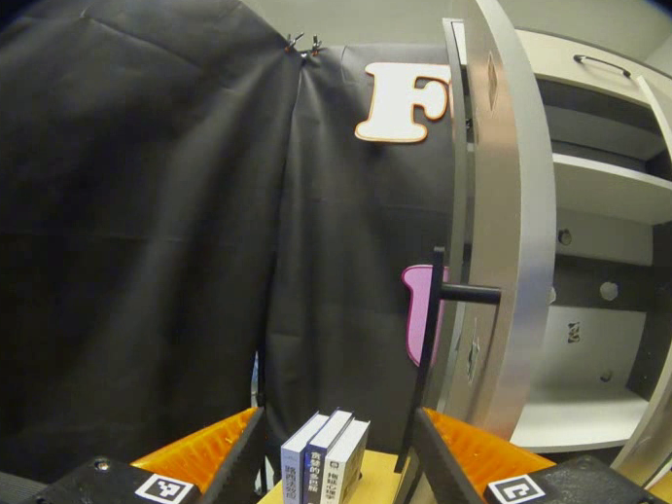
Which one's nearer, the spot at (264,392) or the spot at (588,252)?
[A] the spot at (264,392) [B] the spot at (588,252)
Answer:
B
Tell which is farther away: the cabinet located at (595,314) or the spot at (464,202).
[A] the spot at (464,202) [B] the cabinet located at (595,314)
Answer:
B
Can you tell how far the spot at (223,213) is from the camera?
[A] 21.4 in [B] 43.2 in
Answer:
A
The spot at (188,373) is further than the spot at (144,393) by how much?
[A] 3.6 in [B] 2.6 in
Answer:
A
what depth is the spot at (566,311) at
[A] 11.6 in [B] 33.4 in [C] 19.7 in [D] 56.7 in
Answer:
C
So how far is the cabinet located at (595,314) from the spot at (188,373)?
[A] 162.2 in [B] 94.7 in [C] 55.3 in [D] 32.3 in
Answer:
D
